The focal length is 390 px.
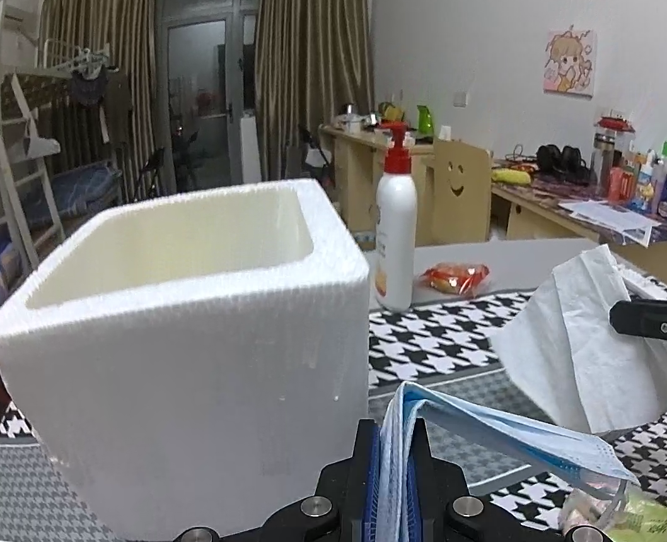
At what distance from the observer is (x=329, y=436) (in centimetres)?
16.3

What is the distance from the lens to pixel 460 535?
6.3 cm

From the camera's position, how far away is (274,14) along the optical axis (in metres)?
3.12

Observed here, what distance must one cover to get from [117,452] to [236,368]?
0.259ft

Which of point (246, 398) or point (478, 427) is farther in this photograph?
point (246, 398)

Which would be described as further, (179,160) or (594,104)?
(179,160)

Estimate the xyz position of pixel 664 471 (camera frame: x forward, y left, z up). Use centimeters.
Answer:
(18.5, -25.1, -14.6)

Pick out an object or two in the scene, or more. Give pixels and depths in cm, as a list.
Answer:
- blue surgical mask [510, 430]: 10.5 cm
- single white foam box [185, 333]: 12.9 cm

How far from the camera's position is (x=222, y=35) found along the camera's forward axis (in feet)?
10.62

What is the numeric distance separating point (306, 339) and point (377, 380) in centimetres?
19.9

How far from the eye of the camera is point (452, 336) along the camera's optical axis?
37.4cm

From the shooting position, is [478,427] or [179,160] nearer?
[478,427]

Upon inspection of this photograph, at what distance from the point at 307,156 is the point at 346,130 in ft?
1.64

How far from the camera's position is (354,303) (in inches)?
5.38

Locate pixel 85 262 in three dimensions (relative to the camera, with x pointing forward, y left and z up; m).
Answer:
(0.207, 0.155, 0.012)

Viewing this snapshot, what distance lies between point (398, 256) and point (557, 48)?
1.60 meters

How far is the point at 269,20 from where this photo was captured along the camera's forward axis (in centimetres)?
312.9

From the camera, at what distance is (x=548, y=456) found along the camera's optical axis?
0.332 ft
